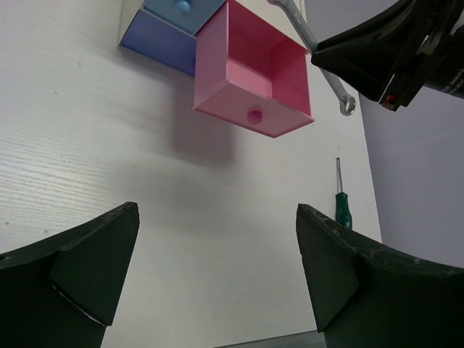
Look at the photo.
Still short of the silver wrench after the jaws advance 30 cm straight ahead? Reply YES or NO.
NO
How far to the side of the end effector does the silver wrench lie?
right: 14.8 cm
